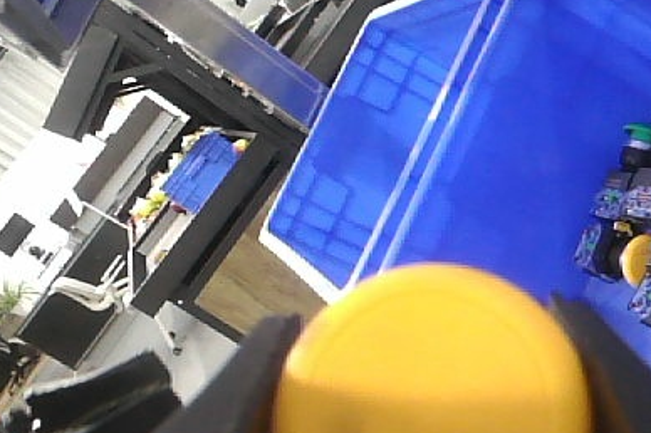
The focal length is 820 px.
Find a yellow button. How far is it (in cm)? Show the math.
Position in the image: (435, 418)
Endpoints: (274, 414), (591, 414)
Span in the image = 591 − 274 = 317 px
Physical span ≈ 3.5 cm
Depth = focal length × physical span ÷ span in the image = 820 × 3.5 ÷ 317 = 9.1 cm
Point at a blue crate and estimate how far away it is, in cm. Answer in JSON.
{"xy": [356, 172], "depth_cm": 103.0}
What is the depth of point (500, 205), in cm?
61.7
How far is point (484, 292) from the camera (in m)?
0.102
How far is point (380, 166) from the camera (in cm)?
104.0
